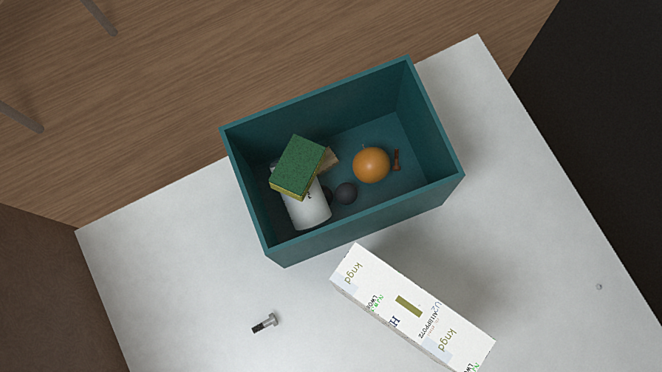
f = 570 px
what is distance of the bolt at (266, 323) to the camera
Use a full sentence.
By my estimate, the bolt at (266, 323) is 95.3 cm from the camera.
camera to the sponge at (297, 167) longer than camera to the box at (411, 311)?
yes
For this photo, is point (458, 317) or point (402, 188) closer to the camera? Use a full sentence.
Of point (458, 317) and point (402, 188), the one in front from the camera's view is point (458, 317).
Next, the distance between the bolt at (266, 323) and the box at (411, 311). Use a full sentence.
From the bolt at (266, 323) to the box at (411, 311) it is 35.6 cm.
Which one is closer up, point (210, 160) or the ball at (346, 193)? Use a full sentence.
In the comparison between point (210, 160) and the ball at (346, 193), the closer to the camera is the ball at (346, 193).
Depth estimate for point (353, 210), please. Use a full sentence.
In camera coordinates, point (353, 210) has a depth of 100.5 cm.
